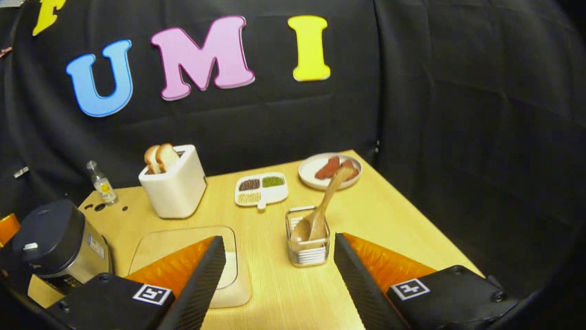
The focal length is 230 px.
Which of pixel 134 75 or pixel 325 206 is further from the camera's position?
pixel 134 75

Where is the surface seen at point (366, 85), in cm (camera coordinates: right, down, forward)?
(34.6, -40.6, 92.9)

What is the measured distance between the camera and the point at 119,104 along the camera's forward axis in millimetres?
620

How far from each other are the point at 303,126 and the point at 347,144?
0.257 m

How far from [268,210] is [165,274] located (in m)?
0.509

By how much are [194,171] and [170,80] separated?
1.279ft

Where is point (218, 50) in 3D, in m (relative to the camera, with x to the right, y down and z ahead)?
(-0.263, -0.461, 0.661)

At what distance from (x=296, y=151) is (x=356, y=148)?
314 millimetres

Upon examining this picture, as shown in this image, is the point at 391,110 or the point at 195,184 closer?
the point at 195,184

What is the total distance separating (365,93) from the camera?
94.3 cm

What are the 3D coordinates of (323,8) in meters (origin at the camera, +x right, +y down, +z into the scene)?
(0.146, -0.739, 0.711)

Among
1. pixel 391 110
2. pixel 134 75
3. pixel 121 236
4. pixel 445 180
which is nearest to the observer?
pixel 121 236

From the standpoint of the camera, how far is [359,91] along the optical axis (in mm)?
931

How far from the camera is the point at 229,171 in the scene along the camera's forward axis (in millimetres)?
885

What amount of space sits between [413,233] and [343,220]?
17.5 cm

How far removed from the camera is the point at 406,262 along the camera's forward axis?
0.318 feet

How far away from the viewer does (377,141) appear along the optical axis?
1.089m

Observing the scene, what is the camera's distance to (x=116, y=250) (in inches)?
16.91

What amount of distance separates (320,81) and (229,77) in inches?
14.52

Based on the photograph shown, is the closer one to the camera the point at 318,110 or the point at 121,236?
the point at 121,236

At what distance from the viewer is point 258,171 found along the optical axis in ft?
2.565

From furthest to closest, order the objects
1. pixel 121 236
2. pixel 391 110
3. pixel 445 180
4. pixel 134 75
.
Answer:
pixel 391 110 → pixel 445 180 → pixel 134 75 → pixel 121 236

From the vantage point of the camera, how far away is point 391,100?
3.130ft
